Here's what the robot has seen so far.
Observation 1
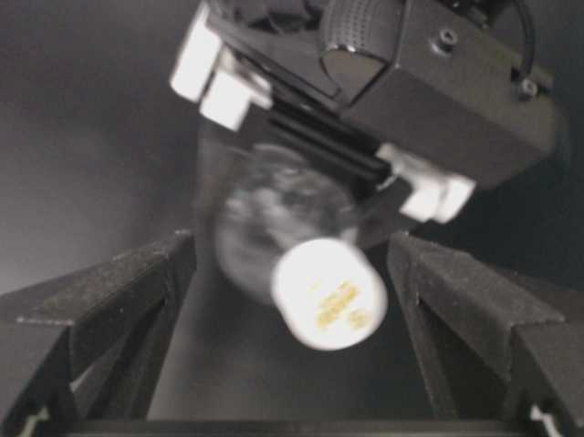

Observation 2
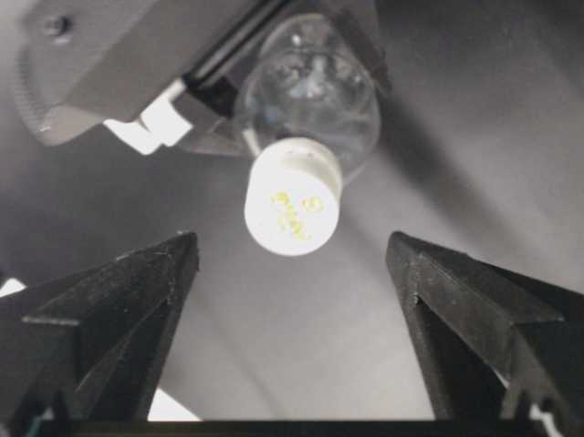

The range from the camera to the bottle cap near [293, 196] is 19.0 centimeters.
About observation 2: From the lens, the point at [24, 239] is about 46.1 centimeters away.
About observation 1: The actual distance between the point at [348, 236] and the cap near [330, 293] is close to 11.5 centimeters.
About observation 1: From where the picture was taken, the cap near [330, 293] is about 19.4 centimeters away.
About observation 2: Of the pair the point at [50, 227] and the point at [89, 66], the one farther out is the point at [50, 227].
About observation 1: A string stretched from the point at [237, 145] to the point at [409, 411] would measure 25.3 centimeters.
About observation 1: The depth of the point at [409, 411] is 43.8 centimeters.
